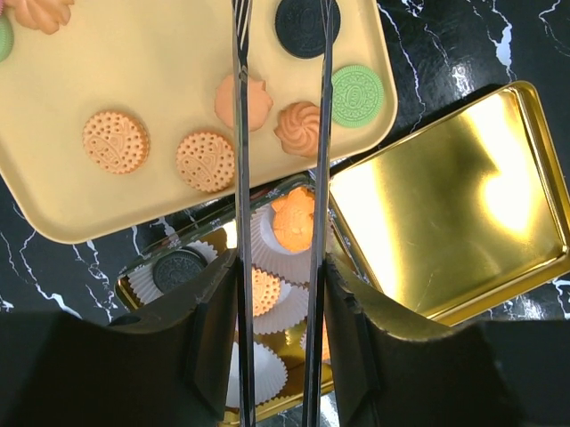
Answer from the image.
Set the gripper width for the orange cookie at (116,140): how wide is it (cm)?
About 4.9 centimeters.

What's the straight distance from the black cookie at (181,266) over to the beige tray at (149,58) (cm)?
16.2 centimeters

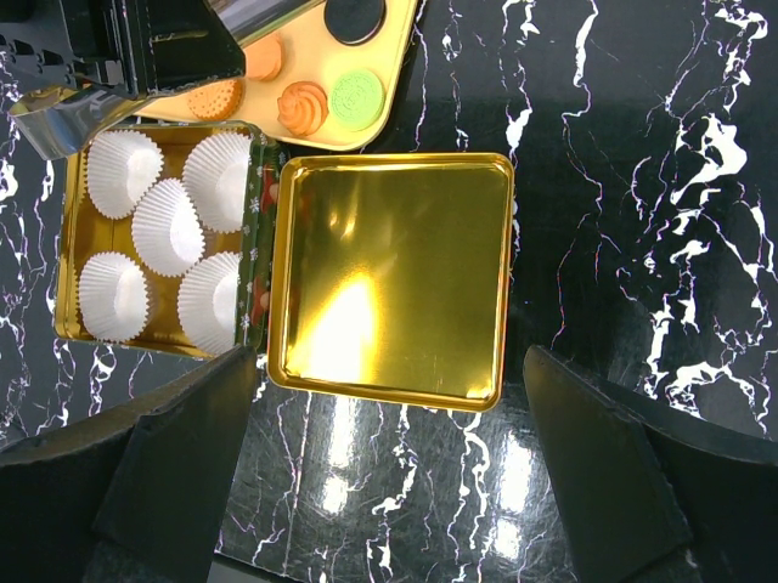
Set the gripper width for the yellow tray at (393,252): how wide is it (cm)?
About 17.2 centimeters.

What's the straight distance from the yellow tray at (393,252) over to the orange swirl at (304,109) (cm)?
12.6 centimeters

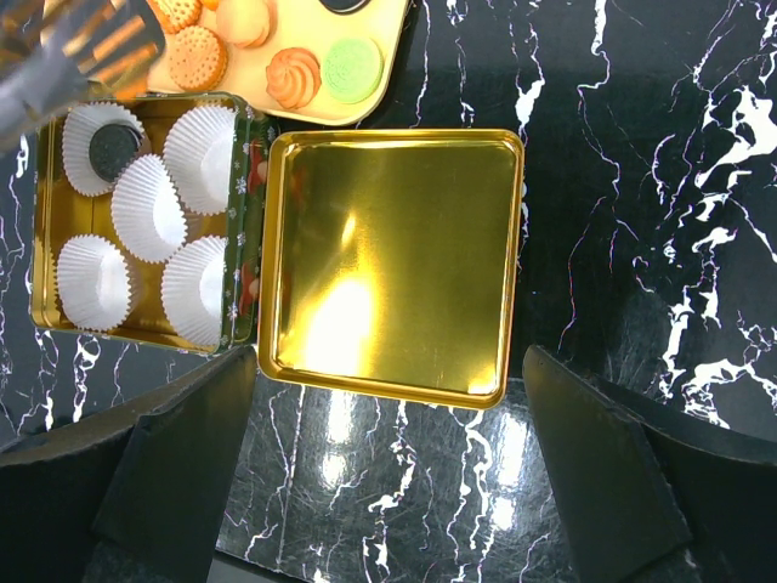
What's the straight distance from the gold tin at (66,215) over to the orange swirl at (293,69) (cm)?
20.8 centimeters

